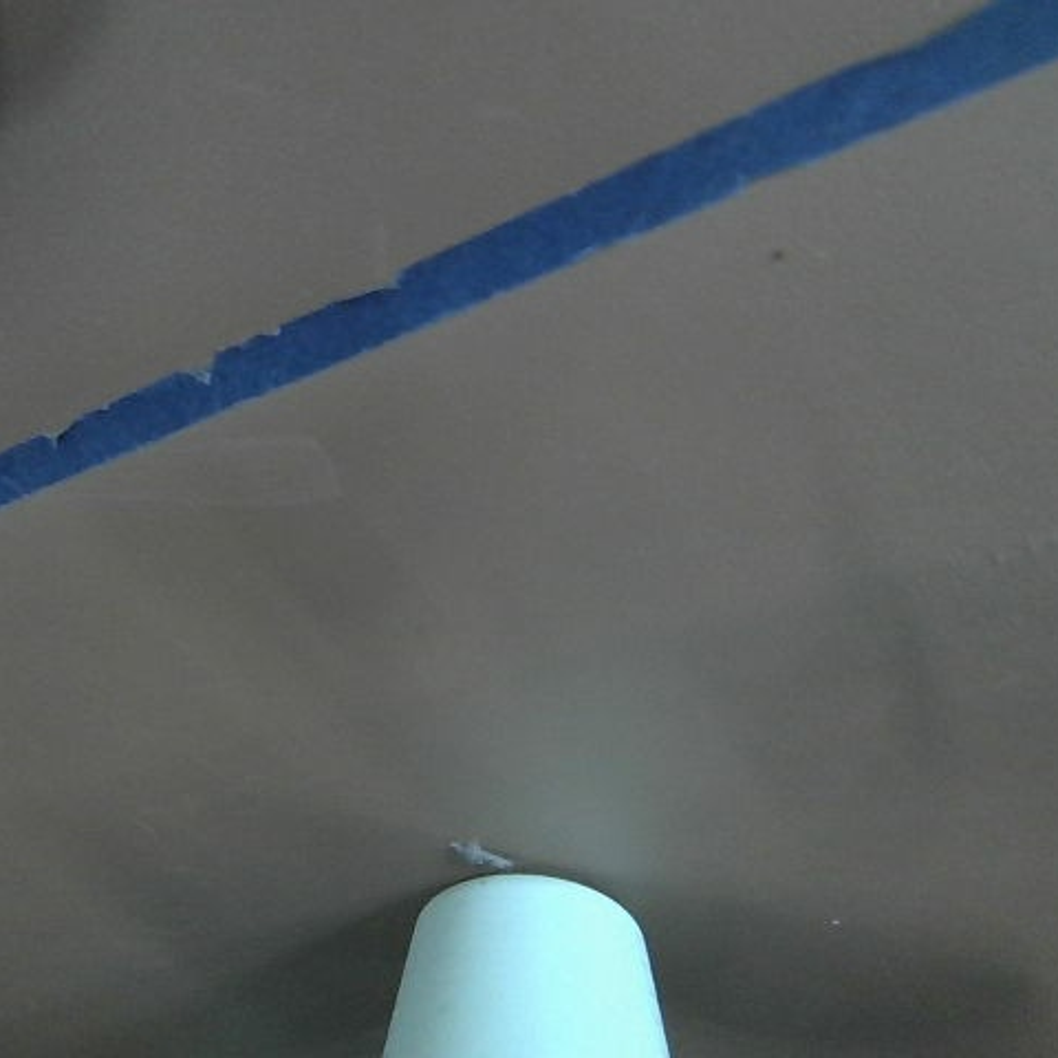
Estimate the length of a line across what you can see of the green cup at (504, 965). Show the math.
True span ≈ 5.9 cm
Edge pixels: (404, 965), (651, 965)
Span in pixels = 651 − 404 = 247 px
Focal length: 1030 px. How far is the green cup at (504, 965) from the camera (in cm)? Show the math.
Distance from the camera = focal length × true span / span in pixels = 1030 × 5.9 / 247 = 24.6 cm
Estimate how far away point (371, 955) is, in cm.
28.9
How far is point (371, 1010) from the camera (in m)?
0.313
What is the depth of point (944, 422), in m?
0.153
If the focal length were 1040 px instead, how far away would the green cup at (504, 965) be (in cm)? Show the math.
Distance from the camera = focal length × true span / span in pixels = 1040 × 5.9 / 247 = 24.8 cm
